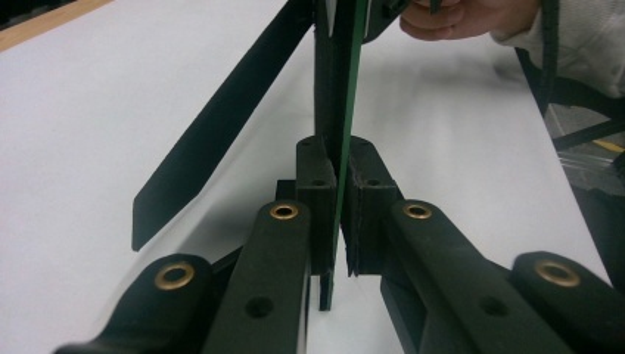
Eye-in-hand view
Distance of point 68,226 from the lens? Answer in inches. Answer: About 7.0 in.
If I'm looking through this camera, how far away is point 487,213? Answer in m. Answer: About 0.200 m.
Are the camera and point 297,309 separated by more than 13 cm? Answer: No.
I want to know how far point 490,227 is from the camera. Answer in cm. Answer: About 19.3 cm.
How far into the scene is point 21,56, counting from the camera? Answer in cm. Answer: About 31.0 cm.
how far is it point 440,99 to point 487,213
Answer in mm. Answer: About 132 mm.
